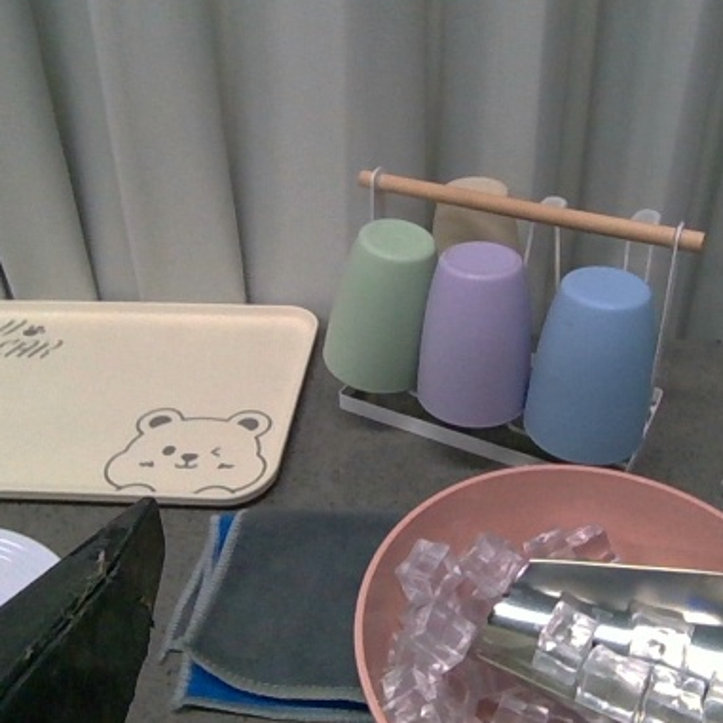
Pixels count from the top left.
Which way, left or right, should you tell someone standing behind the camera and facing the same way to turn so the metal scoop @ column 680, row 644 is straight ahead?
Options: right | left
right
If this image is rotated 90 degrees counterclockwise, would the metal scoop @ column 680, row 644 end up above or below the gripper?
Options: below | above
above
Suppose a robot must pull the rack @ column 528, row 211, not push it, so it lines up with the image centre. Which side of the rack @ column 528, row 211 should the gripper hold, left or right?
Options: right | left
left
